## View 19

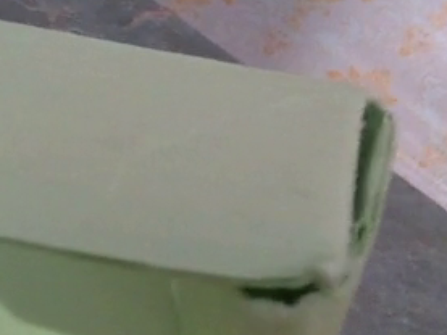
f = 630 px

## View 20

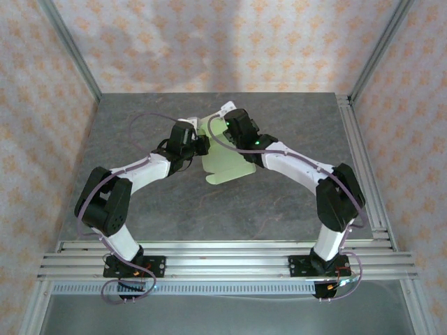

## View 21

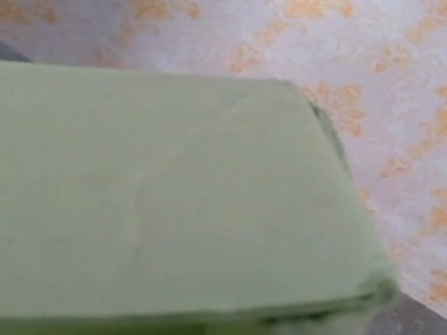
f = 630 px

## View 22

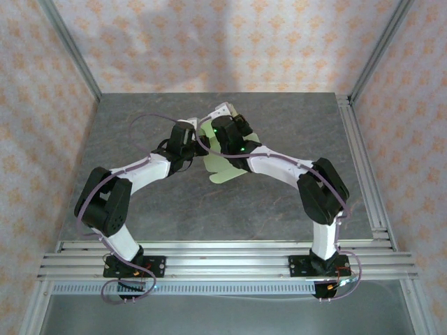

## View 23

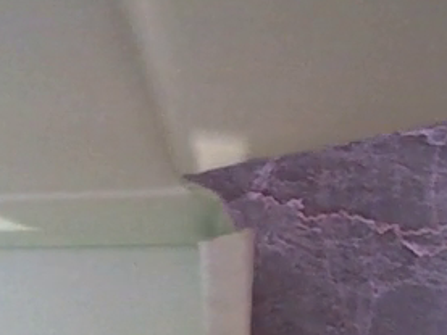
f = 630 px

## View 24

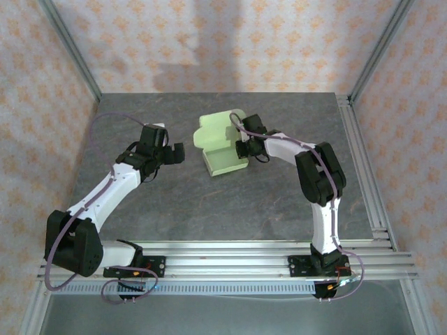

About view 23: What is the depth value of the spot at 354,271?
~4.3 inches
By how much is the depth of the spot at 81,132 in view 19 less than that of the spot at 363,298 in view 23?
1.7 inches
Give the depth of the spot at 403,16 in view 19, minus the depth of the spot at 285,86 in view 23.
11.3 inches
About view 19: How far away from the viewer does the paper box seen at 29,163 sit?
~2.4 inches
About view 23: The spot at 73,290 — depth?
~4.7 inches
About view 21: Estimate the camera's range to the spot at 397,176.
~18.9 inches
